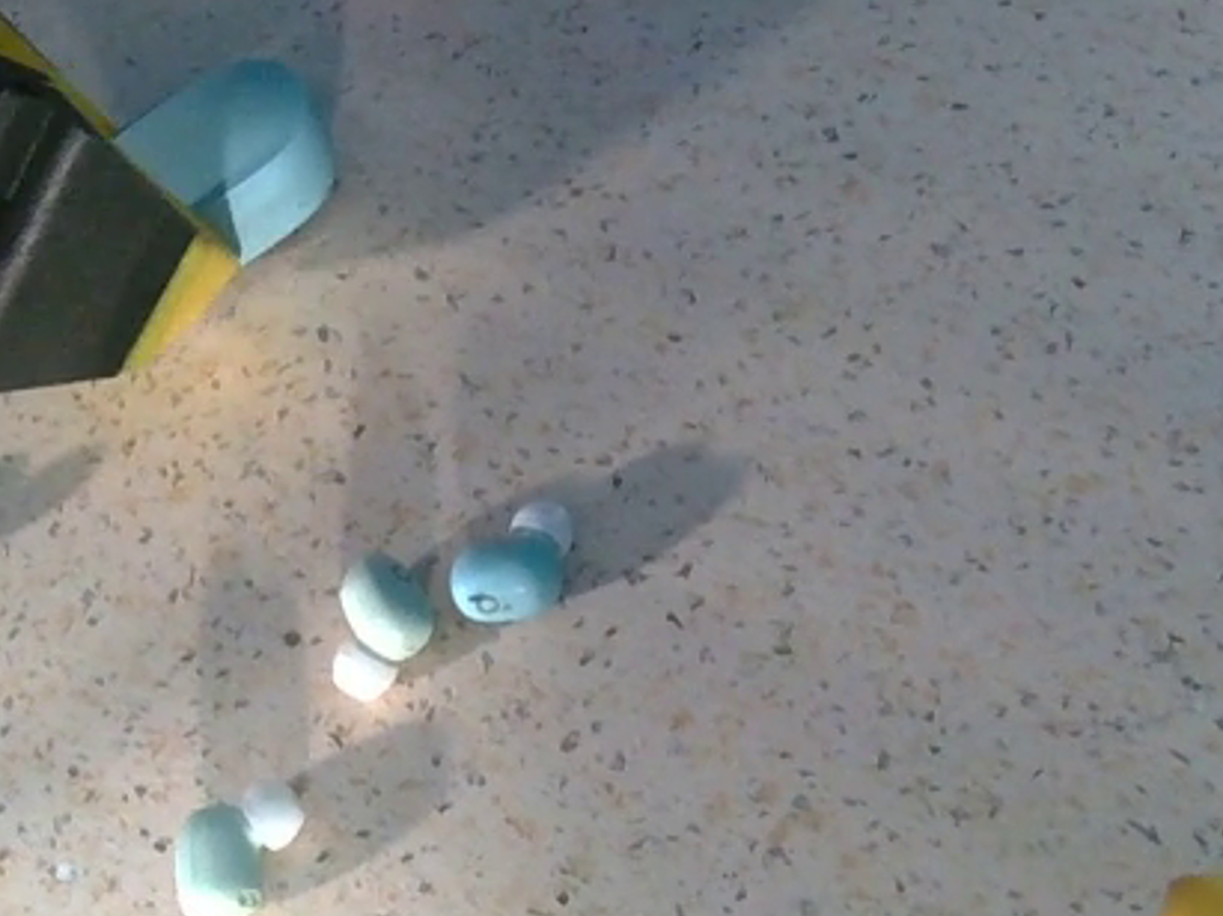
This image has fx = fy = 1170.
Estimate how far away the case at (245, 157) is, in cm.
28.4
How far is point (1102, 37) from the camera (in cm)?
25.6
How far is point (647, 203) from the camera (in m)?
0.265
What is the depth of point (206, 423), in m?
0.266
